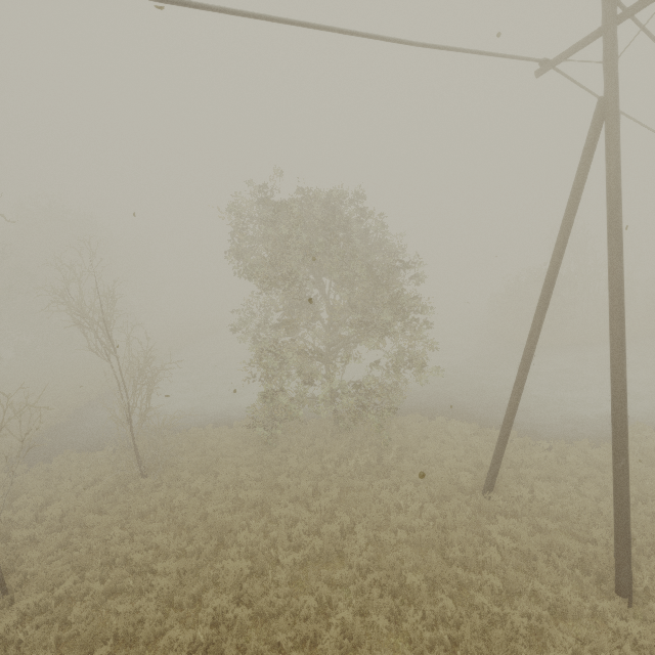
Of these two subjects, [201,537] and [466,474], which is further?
[466,474]

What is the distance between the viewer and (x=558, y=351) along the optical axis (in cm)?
2620

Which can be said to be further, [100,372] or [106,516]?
[100,372]

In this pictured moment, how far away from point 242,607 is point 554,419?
15.5m

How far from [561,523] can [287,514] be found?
322 inches

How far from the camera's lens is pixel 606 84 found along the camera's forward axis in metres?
6.23

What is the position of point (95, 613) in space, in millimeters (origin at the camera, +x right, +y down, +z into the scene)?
(-5718, 7056, 8078)

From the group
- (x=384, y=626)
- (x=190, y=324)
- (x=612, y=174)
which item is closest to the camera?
(x=612, y=174)

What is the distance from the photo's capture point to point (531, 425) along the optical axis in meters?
15.4

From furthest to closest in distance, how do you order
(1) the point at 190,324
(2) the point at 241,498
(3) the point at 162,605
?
1. (1) the point at 190,324
2. (2) the point at 241,498
3. (3) the point at 162,605

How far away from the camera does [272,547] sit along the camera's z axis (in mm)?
9750

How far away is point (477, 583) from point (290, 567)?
4797 mm

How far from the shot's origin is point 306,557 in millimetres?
9000

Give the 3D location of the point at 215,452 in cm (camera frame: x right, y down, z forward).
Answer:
(-499, 558, 1458)

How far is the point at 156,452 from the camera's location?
1286 cm

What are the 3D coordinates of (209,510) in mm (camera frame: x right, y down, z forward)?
(-3999, 6180, 11078)

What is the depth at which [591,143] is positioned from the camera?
6605mm

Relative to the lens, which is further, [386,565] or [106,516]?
[106,516]

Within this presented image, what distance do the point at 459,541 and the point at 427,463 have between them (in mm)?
4151

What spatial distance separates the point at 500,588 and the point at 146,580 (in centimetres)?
886
